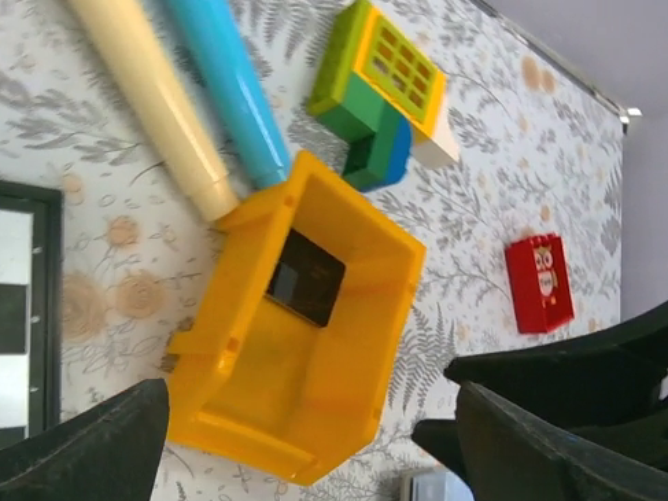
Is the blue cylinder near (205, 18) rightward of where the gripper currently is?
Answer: no
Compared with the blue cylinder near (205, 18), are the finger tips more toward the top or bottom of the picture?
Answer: bottom
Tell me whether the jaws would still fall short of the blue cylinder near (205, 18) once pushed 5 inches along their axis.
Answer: yes
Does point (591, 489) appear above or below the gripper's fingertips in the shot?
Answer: below
